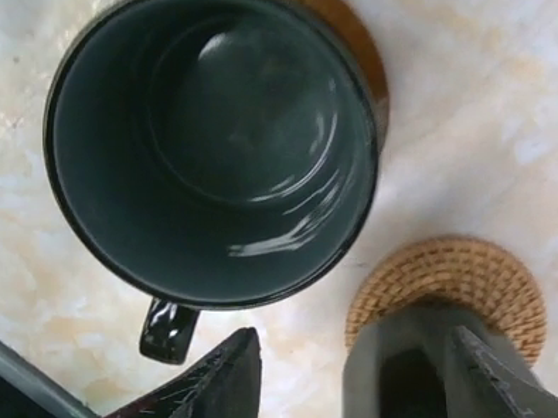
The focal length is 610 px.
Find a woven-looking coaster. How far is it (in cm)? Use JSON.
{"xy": [455, 285], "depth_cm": 28.8}
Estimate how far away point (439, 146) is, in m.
0.268
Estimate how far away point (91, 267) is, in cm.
27.5
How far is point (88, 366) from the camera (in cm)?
29.4
